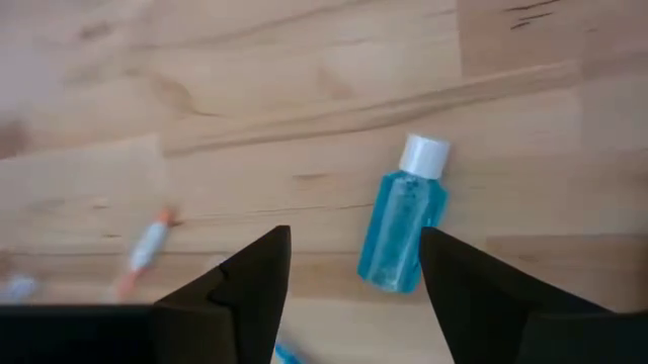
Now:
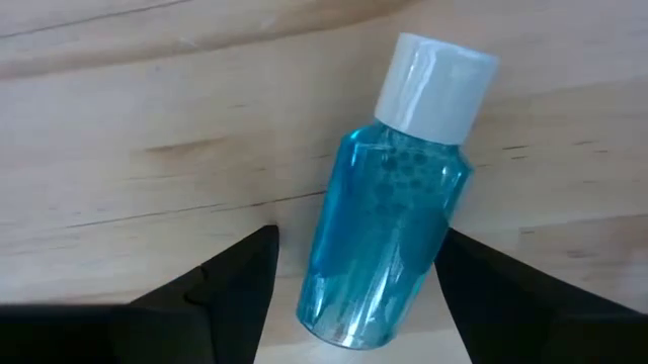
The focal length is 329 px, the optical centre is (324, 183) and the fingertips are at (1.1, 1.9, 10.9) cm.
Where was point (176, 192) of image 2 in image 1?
[306, 198]
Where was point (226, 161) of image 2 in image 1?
[331, 184]
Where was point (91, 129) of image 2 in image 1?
[273, 166]
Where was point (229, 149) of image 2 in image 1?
[333, 179]
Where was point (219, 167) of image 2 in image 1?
[327, 187]
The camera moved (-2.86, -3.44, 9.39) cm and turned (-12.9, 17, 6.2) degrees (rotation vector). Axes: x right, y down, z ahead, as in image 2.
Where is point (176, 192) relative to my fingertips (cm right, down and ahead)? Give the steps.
In image 1: (306, 198)
Lens distortion: small
Without the rotation = (306, 198) rotated by (12.9, -17, -6.2) degrees = (200, 129)
Disparity in y = 129 - 192 = -63 px
Pixels from centre = 129 - 183 = -54 px
Depth = (focal length × move down - pixels from centre × move ahead) / disparity = (329 × (-3.44) - (-54) × 9.39) / (-63) = (-1131.76 - (-507.06)) / (-63) = -624.7 / (-63) = 9.9 cm
Right of the camera = (x - centre x) × depth / focal length = (176 - 324) × 9.9 / 329 = -4.5 cm
Down from the camera = (y - centre y) × depth / focal length = (192 - 183) × 9.9 / 329 = 0.3 cm
From the fingertips = (right, down, depth) - fingertips = (-4.5, 0.3, 9.9) - (1.1, 1.9, 10.9) = (-5.6, -1.6, -1.0) cm
Between the fingers? no
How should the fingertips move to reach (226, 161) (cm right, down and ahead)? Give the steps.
In image 1: (331, 184)
Lens distortion: small
Without the rotation = (331, 184) rotated by (12.9, -17, -6.2) degrees = (225, 112)
Disparity in y = 112 - 161 = -49 px
Pixels from centre = 112 - 183 = -71 px
Depth = (focal length × move down - pixels from centre × move ahead) / disparity = (329 × (-3.44) - (-71) × 9.39) / (-49) = (-1131.76 - (-666.69)) / (-49) = -465.07 / (-49) = 9.5 cm
Right of the camera = (x - centre x) × depth / focal length = (226 - 324) × 9.5 / 329 = -2.8 cm
Down from the camera = (y - centre y) × depth / focal length = (161 - 183) × 9.5 / 329 = -0.6 cm
From the fingertips = (right, down, depth) - fingertips = (-2.8, -0.6, 9.5) - (1.1, 1.9, 10.9) = (-3.9, -2.5, -1.4) cm
Between the fingers? no
